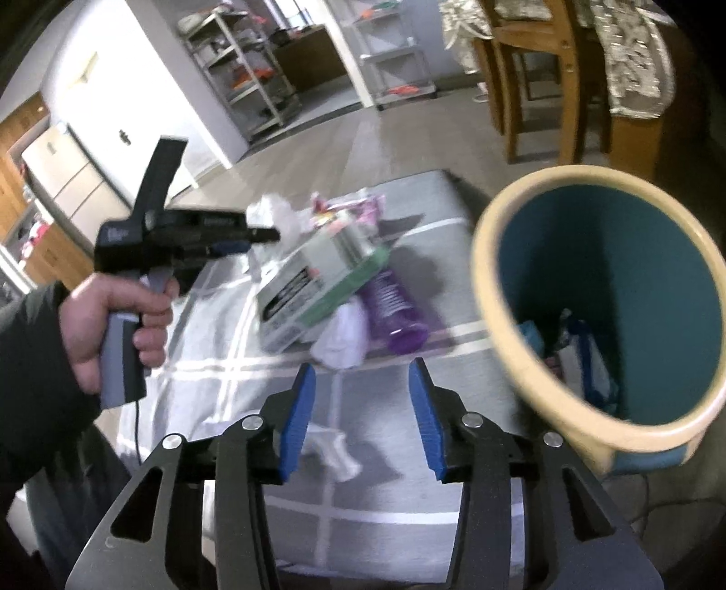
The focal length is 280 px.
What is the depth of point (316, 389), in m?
0.211
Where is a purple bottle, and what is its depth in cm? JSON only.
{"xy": [397, 309], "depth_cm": 18.8}
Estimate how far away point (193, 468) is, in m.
0.059
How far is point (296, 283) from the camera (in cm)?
23.2
